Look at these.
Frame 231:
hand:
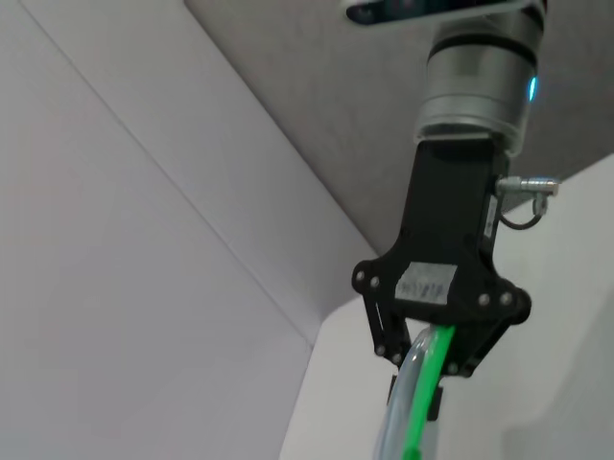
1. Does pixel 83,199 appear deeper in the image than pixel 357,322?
Nope.
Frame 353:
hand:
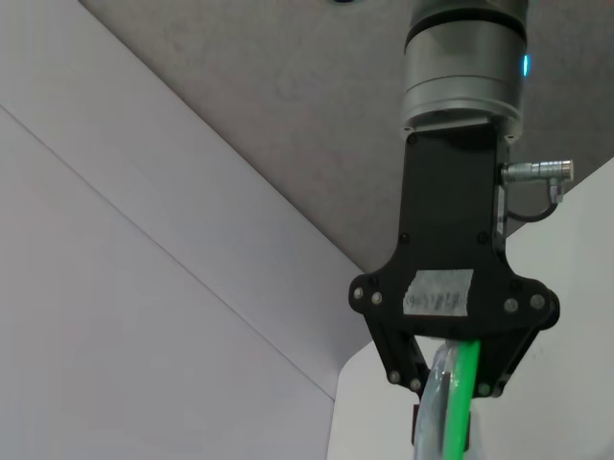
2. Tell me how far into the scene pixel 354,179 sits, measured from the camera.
98.2 cm, roughly.
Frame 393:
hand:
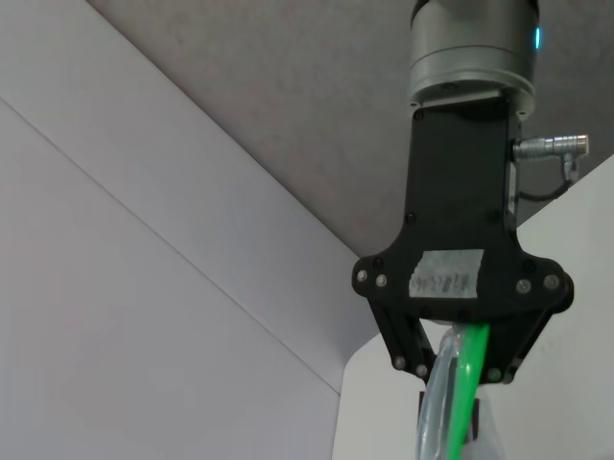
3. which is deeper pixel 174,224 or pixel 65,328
Pixel 174,224 lies farther out.
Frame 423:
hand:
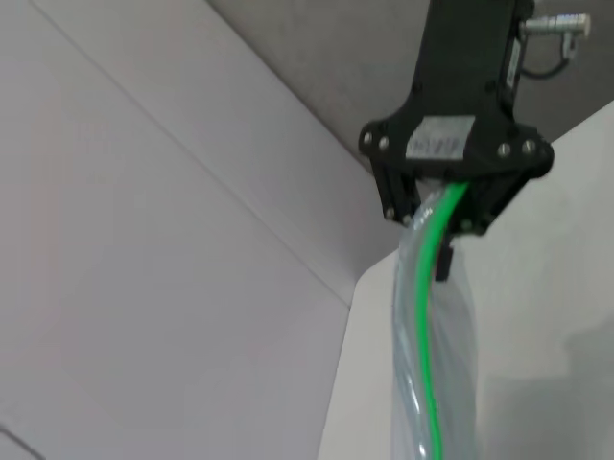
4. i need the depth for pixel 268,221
Maybe 74.6 cm.
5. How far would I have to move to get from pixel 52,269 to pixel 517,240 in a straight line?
Around 40.7 cm, point to point.
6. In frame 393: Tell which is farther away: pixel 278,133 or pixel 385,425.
That's pixel 278,133.
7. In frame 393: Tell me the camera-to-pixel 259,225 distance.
Somewhere near 86.6 cm.
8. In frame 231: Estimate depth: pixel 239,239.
76.4 cm.
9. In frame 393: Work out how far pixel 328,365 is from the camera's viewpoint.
Estimated at 76.4 cm.
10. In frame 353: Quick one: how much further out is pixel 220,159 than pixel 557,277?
It's 42.2 cm deeper.
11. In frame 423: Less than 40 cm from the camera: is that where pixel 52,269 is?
Nope.
